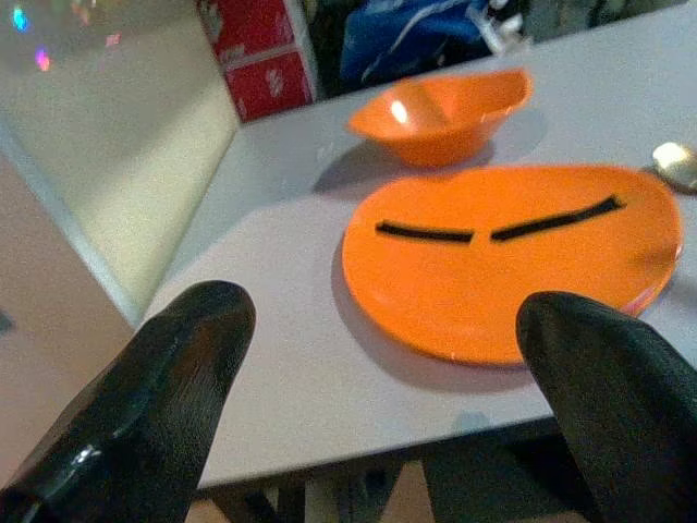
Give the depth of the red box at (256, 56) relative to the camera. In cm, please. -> 79.2
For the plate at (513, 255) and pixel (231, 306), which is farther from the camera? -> plate at (513, 255)
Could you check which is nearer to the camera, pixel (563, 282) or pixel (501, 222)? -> pixel (563, 282)
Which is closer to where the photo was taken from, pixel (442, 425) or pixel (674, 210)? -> pixel (442, 425)
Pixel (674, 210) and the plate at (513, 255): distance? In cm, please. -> 9.9
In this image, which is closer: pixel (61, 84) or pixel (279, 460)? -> pixel (279, 460)
